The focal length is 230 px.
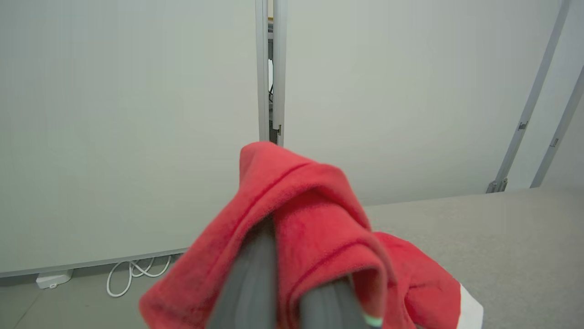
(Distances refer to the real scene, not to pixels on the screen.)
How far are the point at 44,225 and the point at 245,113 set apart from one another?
669mm

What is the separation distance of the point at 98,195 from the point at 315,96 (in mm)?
682

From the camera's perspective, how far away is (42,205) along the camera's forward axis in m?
0.58

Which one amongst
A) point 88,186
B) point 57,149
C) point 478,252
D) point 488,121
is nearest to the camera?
point 478,252

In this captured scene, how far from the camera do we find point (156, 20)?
490 millimetres

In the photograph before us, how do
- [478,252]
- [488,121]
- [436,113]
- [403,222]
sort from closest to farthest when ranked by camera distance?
[478,252] < [403,222] < [436,113] < [488,121]

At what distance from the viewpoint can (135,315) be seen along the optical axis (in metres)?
0.61

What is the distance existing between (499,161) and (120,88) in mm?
1428

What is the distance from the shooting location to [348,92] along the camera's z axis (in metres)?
0.67

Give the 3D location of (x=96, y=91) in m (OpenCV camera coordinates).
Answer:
(-0.462, -0.169, 0.514)

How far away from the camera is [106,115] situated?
54.1 cm

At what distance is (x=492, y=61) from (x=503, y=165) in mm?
518

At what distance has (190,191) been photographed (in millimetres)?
681

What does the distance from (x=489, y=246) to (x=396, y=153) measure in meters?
0.45

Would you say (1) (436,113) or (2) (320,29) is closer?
(2) (320,29)

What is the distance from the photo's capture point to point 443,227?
45.7 centimetres

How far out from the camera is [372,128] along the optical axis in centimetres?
73.8

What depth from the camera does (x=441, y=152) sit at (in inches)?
33.74

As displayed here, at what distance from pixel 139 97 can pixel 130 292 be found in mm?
605

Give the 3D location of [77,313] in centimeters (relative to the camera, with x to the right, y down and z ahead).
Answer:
(-62.3, 44.4, 60.8)

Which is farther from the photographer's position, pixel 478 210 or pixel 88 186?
pixel 88 186

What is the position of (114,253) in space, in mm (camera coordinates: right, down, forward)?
(-568, 295, 699)

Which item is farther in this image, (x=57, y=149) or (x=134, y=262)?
(x=134, y=262)
